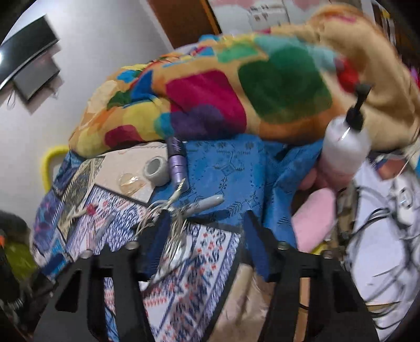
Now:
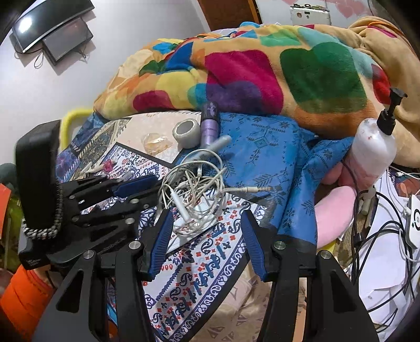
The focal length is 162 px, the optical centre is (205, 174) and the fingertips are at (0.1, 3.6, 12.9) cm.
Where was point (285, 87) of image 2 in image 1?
[246, 103]
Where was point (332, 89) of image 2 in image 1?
[294, 94]
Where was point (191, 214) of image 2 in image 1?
[172, 251]
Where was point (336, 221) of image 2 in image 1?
[317, 226]
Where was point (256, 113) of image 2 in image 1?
[221, 136]
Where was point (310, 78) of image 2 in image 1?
[271, 89]
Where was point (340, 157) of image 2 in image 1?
[312, 164]
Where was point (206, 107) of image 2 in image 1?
[170, 142]
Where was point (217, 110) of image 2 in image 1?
[182, 143]
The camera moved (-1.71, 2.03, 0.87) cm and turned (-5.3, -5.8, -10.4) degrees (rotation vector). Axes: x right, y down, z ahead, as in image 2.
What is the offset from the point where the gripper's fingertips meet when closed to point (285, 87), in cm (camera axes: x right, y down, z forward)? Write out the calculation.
Match in image 1: (246, 103)
Lens distortion: too large to triangulate
Depth by eye ≈ 21.1 cm
Right of the camera ≈ 12.9 cm
Down from the camera ≈ -14.1 cm
Offset = (right, down, depth) − fingertips = (12.9, -14.1, 21.1) − (0.1, 3.6, 12.9) = (12.8, -17.7, 8.2) cm
Between the fingers? no
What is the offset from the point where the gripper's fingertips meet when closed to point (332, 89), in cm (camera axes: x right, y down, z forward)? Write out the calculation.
Match in image 1: (294, 94)
Lens distortion: too large to triangulate
Depth by eye ≈ 16.2 cm
Right of the camera ≈ 19.3 cm
Down from the camera ≈ -13.0 cm
Offset = (right, down, depth) − fingertips = (19.3, -13.0, 16.2) − (0.1, 3.6, 12.9) = (19.2, -16.6, 3.3) cm
Between the fingers? no
